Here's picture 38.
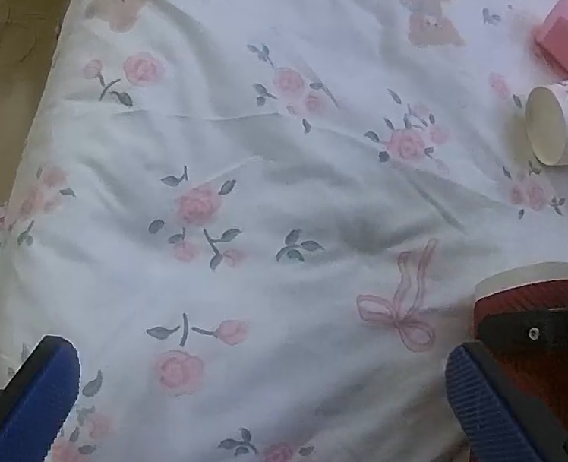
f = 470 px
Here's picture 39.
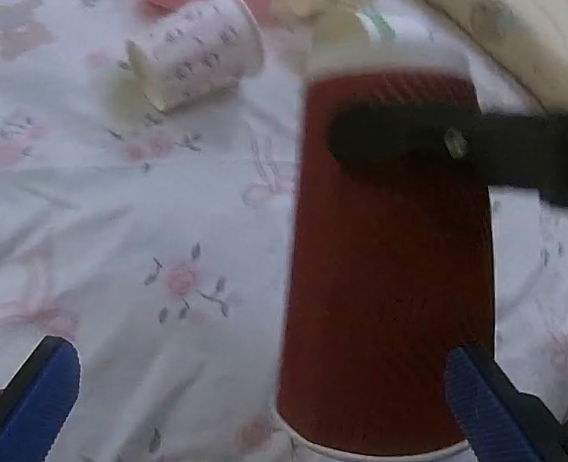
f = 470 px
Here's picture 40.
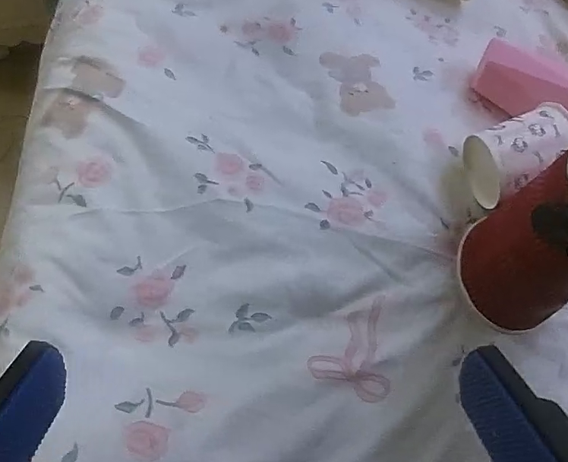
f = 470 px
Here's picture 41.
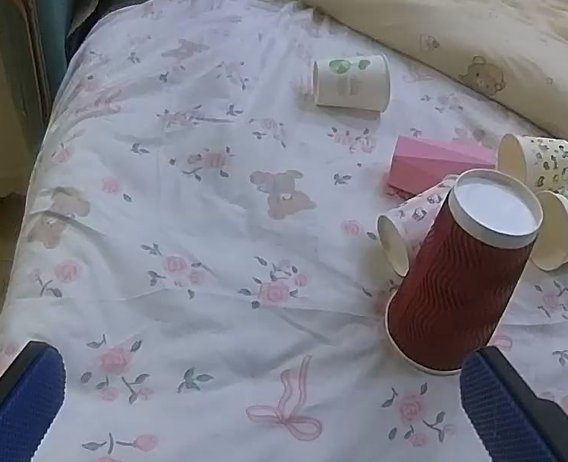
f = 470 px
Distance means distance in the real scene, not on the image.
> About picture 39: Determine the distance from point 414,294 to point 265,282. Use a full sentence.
Taking depth into account, point 414,294 and point 265,282 are 149 millimetres apart.
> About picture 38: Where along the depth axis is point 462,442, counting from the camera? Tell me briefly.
The range from the camera to point 462,442 is 219 millimetres.
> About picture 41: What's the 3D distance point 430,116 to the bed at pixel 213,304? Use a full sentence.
The 3D distance between point 430,116 and the bed at pixel 213,304 comes to 363 millimetres.
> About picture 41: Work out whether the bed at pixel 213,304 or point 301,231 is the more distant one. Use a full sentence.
As for the bed at pixel 213,304 and point 301,231, the farther away is point 301,231.
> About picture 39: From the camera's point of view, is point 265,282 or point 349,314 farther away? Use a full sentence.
Seen from the camera, of point 349,314 and point 265,282 the further one is point 265,282.
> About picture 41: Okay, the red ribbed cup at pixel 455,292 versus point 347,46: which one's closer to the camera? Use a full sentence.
Between the red ribbed cup at pixel 455,292 and point 347,46, the one more in the foreground is the red ribbed cup at pixel 455,292.
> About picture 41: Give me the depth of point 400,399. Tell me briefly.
In camera coordinates, point 400,399 has a depth of 288 millimetres.
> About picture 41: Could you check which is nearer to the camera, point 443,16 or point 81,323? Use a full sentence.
Of point 443,16 and point 81,323, the one in front from the camera's view is point 81,323.
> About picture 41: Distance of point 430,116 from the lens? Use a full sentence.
The distance from the camera to point 430,116 comes out to 534 millimetres.
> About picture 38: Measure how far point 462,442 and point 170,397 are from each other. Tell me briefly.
The 3D distance between point 462,442 and point 170,397 comes to 153 millimetres.
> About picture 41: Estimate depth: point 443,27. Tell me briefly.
The distance between the lens and point 443,27 is 578 millimetres.
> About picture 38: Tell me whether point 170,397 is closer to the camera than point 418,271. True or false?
True
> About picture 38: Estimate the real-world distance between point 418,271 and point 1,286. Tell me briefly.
The distance separating point 418,271 and point 1,286 is roughly 210 millimetres.
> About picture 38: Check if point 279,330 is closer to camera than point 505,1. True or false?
True
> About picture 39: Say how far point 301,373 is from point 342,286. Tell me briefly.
The estimated distance from point 342,286 to point 301,373 is 32 millimetres.
